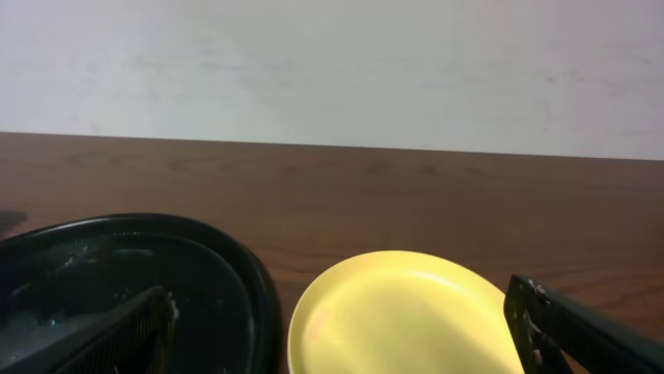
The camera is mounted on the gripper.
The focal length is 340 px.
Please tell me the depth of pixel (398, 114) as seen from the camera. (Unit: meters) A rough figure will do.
I'd estimate 0.58 m.
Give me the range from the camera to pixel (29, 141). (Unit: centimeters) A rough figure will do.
Maybe 65 cm.
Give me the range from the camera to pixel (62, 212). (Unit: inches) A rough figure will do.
Around 17 in.
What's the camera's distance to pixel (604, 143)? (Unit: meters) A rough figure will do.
It's about 0.56 m away.
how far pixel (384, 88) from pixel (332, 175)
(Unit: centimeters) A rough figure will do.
Around 17 cm, point to point.
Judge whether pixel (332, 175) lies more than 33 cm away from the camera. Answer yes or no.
Yes
